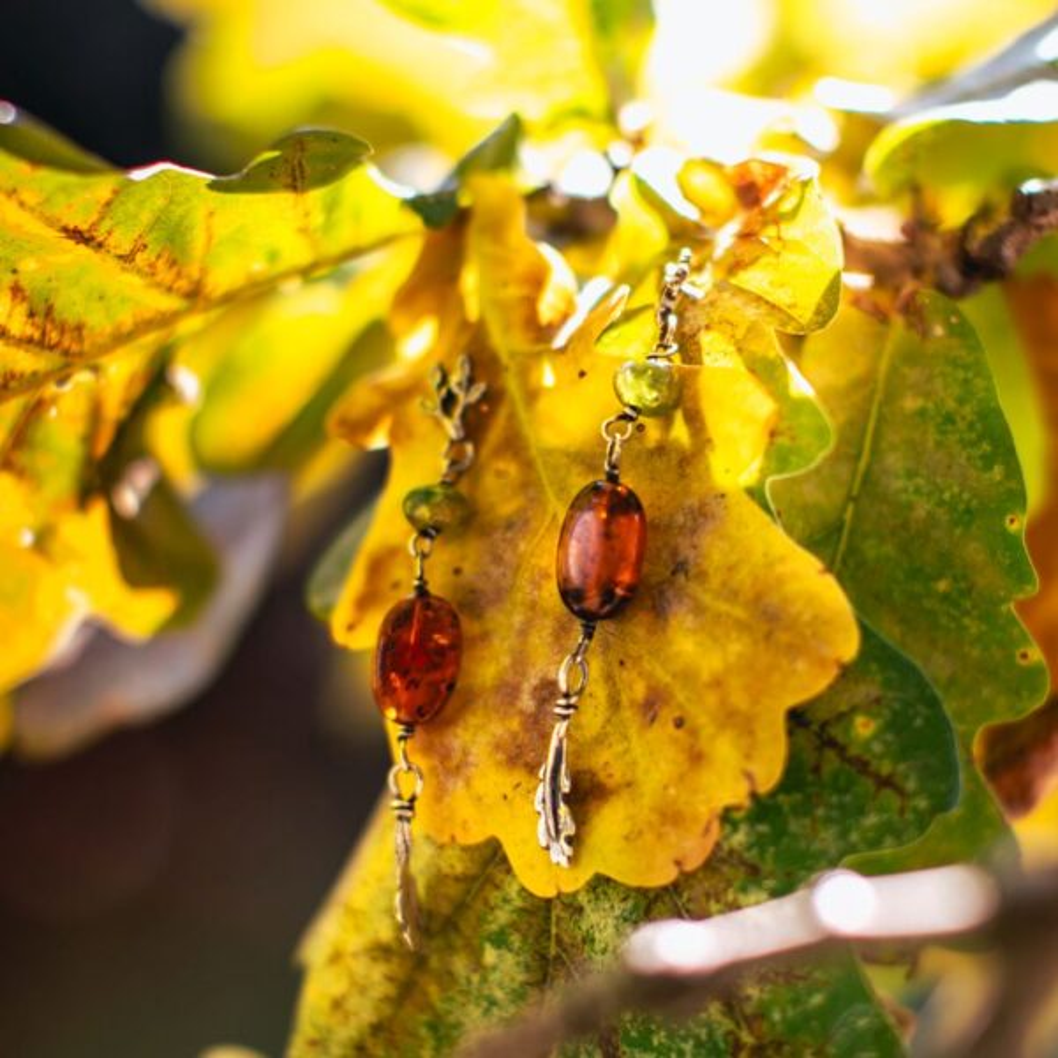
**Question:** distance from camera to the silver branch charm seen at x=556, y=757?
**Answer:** 21.6 cm

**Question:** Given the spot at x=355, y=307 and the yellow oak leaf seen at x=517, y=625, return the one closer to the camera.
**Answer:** the yellow oak leaf seen at x=517, y=625

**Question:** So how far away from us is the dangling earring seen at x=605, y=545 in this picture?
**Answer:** 21.3 cm

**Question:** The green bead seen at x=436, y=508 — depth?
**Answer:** 23.3 cm

